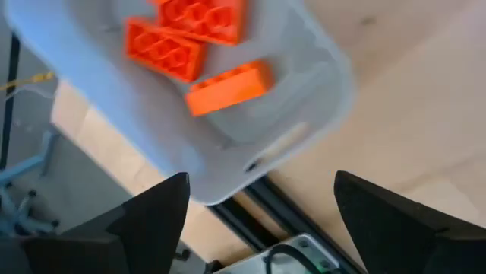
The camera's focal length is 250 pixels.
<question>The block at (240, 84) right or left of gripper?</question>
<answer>left</answer>
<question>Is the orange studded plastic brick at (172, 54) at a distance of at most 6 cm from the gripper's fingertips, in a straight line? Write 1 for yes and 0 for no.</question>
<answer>0</answer>
